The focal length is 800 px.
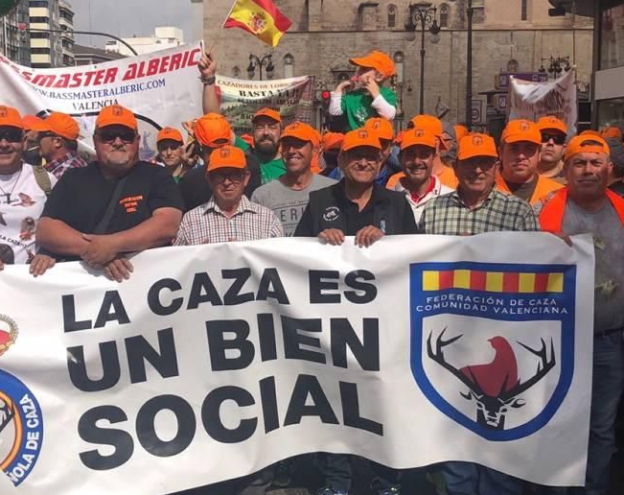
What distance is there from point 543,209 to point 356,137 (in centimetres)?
98

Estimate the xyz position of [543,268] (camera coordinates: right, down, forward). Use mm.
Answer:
(1082, 96, 3759)

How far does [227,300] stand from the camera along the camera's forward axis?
3.82 metres

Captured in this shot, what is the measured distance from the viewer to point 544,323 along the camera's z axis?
3.76m

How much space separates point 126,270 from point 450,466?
1796 mm

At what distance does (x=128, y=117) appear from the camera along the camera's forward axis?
3953mm

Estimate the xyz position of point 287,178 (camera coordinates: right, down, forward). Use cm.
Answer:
(-16, -43, 503)

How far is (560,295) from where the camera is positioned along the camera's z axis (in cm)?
375

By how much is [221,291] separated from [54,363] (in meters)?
0.85

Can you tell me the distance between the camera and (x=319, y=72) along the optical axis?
72.8 m

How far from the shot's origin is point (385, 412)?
3.77 metres

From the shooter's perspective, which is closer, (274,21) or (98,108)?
(98,108)

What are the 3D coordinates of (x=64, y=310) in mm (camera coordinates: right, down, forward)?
(-1167, 296, 3730)

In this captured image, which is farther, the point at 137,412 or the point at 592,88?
the point at 592,88

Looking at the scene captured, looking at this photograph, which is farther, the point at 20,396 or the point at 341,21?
the point at 341,21

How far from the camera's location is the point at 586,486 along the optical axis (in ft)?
12.5

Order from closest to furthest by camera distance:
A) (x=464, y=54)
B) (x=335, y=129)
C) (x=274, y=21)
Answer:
(x=335, y=129) < (x=274, y=21) < (x=464, y=54)

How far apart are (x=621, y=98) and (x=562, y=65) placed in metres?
43.4

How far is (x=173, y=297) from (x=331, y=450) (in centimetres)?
106

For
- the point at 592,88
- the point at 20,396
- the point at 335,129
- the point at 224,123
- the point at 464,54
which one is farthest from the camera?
the point at 464,54

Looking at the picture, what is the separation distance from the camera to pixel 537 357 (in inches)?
148

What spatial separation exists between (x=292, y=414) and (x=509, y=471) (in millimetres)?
1046

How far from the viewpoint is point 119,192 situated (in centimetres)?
388
